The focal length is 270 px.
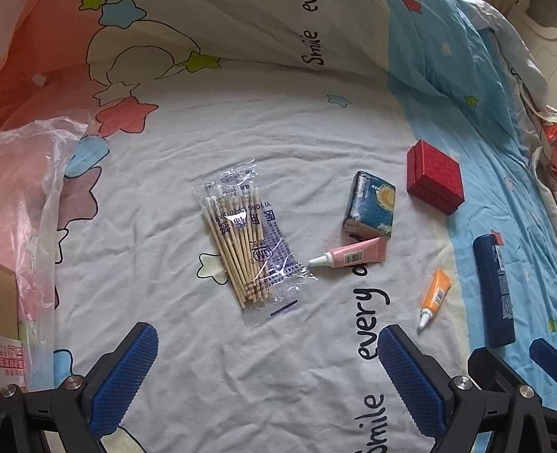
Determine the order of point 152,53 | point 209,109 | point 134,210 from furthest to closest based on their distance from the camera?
1. point 152,53
2. point 209,109
3. point 134,210

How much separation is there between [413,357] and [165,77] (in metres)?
0.41

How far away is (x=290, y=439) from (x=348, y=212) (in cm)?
19.7

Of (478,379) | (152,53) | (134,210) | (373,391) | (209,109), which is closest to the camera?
(478,379)

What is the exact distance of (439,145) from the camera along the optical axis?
0.35 meters

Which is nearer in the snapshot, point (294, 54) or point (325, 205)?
point (325, 205)

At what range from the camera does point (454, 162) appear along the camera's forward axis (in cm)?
28.8

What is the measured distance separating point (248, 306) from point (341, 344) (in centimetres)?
8.1

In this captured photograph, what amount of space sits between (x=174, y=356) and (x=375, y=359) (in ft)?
0.53

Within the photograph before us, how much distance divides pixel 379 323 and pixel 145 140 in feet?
0.97

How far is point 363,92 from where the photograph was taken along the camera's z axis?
370mm

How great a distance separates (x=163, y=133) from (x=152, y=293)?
0.18 metres

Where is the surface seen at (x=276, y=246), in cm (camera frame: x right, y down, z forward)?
(-0.1, 1.7, 22.5)

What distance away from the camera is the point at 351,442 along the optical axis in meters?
0.16

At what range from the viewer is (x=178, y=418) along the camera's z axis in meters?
0.15

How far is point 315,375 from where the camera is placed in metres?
0.18

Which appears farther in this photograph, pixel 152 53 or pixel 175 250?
pixel 152 53

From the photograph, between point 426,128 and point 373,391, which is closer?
point 373,391

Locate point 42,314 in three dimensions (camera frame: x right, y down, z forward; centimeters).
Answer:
(-18.5, 6.4, 14.0)

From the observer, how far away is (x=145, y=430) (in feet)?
0.45

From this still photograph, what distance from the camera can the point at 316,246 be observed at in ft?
0.76

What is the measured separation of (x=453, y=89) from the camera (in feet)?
1.23

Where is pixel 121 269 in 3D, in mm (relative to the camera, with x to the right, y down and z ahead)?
(-130, 34, 192)
